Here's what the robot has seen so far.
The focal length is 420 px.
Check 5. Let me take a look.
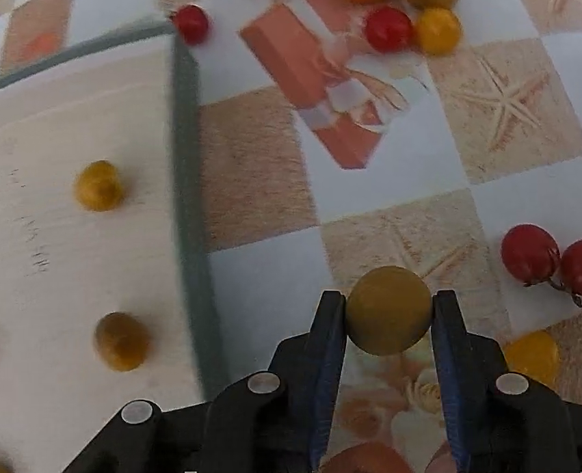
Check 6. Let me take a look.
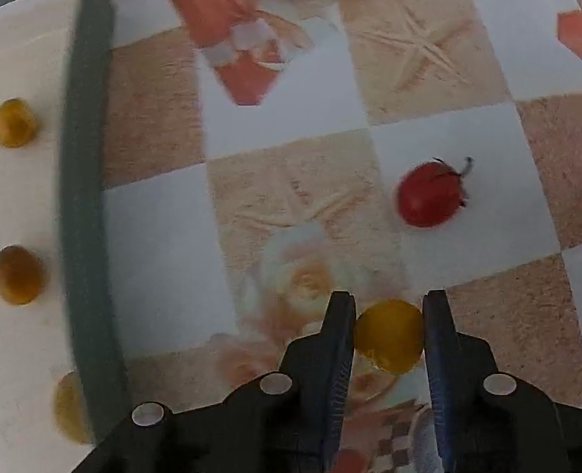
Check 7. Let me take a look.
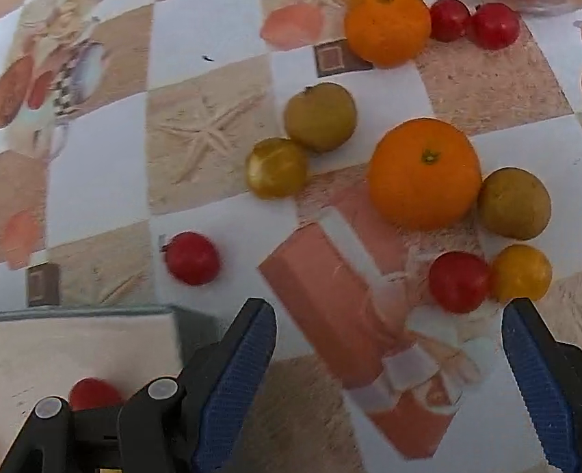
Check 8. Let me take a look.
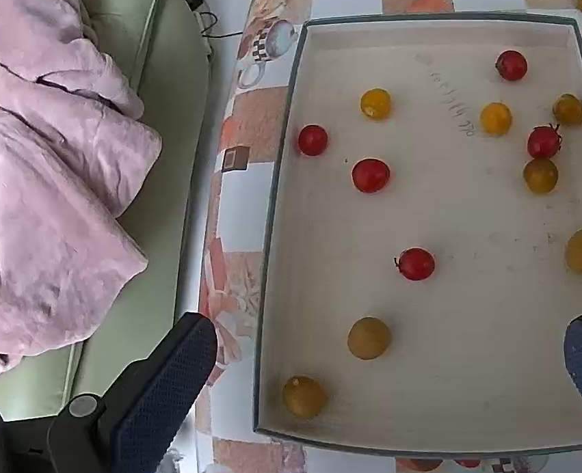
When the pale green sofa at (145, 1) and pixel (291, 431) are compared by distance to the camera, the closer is pixel (291, 431).
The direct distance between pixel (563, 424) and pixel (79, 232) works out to 21.1 in.
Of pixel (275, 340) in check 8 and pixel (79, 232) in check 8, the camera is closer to pixel (275, 340) in check 8.
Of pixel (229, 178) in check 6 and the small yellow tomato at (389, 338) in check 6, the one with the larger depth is pixel (229, 178) in check 6.
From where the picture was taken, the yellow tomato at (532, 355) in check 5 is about 5.2 in away.
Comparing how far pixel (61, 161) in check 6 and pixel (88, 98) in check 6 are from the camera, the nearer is pixel (61, 161) in check 6.
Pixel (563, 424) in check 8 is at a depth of 7.9 in.
